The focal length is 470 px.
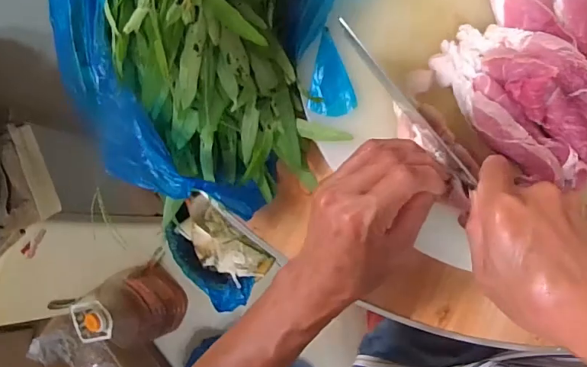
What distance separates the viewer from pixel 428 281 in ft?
1.284

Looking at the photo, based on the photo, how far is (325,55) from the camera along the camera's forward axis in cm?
39.8

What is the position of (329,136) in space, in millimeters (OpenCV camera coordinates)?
(30, -39, 387)

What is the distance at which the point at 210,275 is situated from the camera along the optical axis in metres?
0.981

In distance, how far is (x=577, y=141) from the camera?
320 mm

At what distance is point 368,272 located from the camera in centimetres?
32.8

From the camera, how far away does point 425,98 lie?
1.210ft

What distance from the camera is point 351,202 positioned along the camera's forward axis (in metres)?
0.313

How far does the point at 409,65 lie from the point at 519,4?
4.14 inches

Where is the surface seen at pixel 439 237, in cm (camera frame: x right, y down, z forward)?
(11.3, 4.5, 35.8)

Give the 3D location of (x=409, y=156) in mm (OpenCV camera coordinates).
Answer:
(81, -19, 321)

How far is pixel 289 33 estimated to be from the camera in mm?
411

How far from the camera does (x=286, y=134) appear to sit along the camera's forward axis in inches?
16.17
